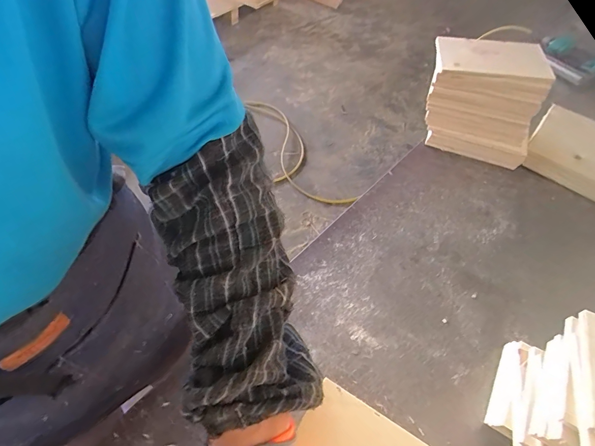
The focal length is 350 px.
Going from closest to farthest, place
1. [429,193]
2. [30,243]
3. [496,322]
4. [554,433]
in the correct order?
[30,243], [554,433], [496,322], [429,193]

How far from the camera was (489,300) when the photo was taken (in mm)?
559

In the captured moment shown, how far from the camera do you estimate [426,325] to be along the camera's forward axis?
1.642 feet

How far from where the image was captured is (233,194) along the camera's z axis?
268mm

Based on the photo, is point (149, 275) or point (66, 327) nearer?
point (66, 327)

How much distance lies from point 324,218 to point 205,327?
4.349 feet

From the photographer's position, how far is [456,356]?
483 millimetres

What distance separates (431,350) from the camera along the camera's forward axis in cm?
48.3

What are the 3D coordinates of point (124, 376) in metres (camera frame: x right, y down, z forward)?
(-0.257, 0.227, 0.526)

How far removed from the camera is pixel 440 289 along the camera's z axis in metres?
0.547

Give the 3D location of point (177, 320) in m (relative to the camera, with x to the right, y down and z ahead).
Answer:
(-0.197, 0.160, 0.583)

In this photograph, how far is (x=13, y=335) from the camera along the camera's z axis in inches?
11.91

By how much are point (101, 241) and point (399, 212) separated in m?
0.459

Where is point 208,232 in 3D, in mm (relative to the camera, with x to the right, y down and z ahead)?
(-67, 7, 268)

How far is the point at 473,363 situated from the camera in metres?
0.481

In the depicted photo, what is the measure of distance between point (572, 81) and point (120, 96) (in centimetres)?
120.6

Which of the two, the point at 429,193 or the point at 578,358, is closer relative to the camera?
the point at 578,358

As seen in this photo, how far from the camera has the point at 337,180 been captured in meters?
1.782

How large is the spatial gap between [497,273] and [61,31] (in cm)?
62.5

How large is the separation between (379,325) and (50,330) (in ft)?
1.294

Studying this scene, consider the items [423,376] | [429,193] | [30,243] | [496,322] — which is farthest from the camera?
[429,193]

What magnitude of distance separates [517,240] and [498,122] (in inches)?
8.90

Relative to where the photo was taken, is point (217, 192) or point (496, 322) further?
point (496, 322)
